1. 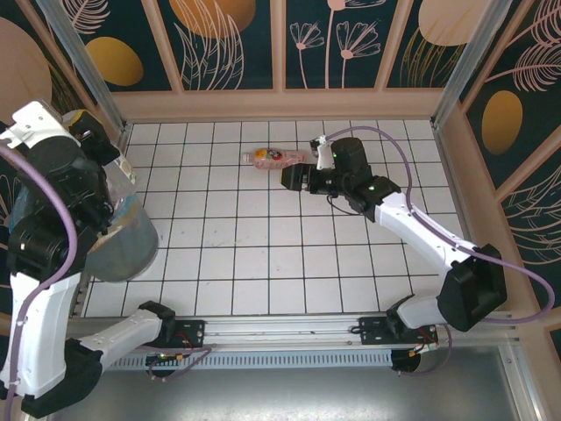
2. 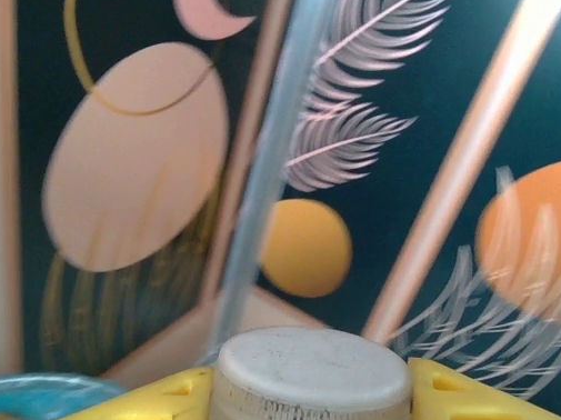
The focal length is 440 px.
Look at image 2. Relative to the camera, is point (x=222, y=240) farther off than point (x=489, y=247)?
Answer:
Yes
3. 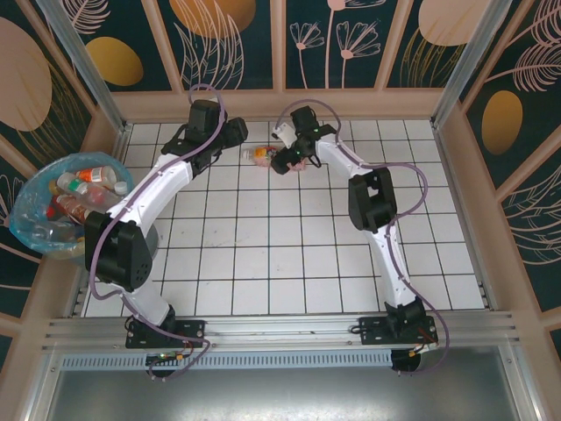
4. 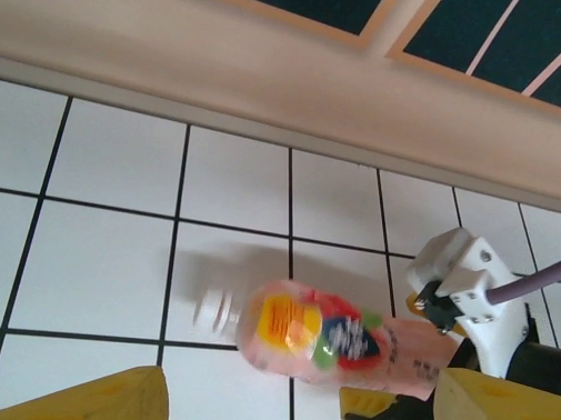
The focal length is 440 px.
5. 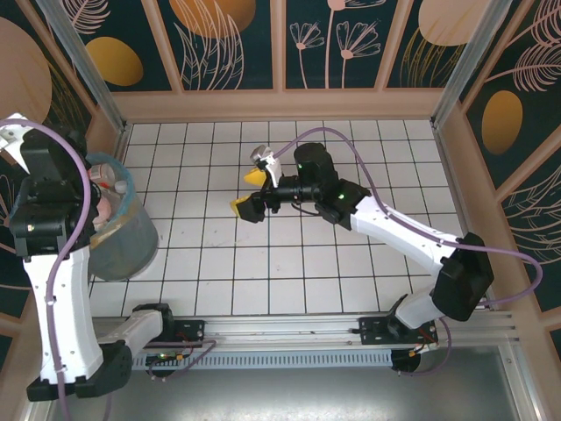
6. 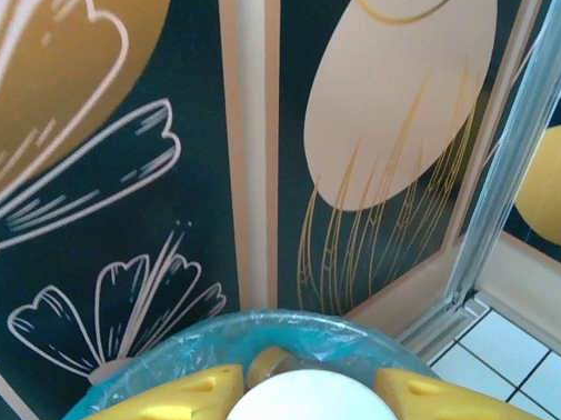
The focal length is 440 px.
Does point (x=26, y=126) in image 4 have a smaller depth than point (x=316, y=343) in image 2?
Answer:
No
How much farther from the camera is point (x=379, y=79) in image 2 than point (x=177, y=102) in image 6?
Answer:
34.1 centimetres
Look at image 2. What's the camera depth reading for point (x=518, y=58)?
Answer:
51.3 centimetres
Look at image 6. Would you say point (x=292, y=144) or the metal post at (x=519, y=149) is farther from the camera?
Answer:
The metal post at (x=519, y=149)
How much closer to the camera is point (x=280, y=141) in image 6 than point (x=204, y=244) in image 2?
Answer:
33.1 centimetres
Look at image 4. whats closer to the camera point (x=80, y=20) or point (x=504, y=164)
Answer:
Point (x=80, y=20)
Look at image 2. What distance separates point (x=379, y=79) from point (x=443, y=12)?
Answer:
11.0 centimetres
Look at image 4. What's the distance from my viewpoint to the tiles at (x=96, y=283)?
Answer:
31.7 centimetres
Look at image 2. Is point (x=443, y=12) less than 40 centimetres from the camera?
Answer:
No
